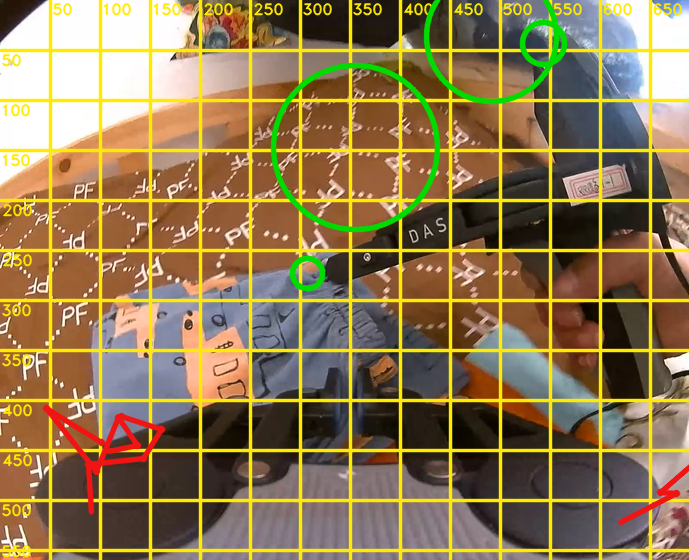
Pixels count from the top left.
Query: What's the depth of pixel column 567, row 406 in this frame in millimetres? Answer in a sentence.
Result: The camera is separated from pixel column 567, row 406 by 170 millimetres.
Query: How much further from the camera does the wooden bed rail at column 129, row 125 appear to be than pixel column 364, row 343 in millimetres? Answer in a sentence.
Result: The depth of the wooden bed rail at column 129, row 125 exceeds that of pixel column 364, row 343 by 182 millimetres.
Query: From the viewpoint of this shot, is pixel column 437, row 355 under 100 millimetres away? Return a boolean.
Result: false
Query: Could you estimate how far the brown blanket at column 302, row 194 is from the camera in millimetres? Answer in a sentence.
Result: In this image, the depth of the brown blanket at column 302, row 194 is roughly 333 millimetres.
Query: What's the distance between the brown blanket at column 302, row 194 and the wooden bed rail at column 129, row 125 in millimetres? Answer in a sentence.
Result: Between the brown blanket at column 302, row 194 and the wooden bed rail at column 129, row 125, the distance is 301 millimetres.
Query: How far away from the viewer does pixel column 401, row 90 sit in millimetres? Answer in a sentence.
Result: The camera is separated from pixel column 401, row 90 by 404 millimetres.
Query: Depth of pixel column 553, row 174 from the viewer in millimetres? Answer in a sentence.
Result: Measured from the camera, pixel column 553, row 174 is 101 millimetres away.
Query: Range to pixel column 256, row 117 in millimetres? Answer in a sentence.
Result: The scene depth at pixel column 256, row 117 is 463 millimetres.
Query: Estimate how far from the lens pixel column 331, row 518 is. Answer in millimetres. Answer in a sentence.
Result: Along the camera's viewing axis, pixel column 331, row 518 is 47 millimetres out.
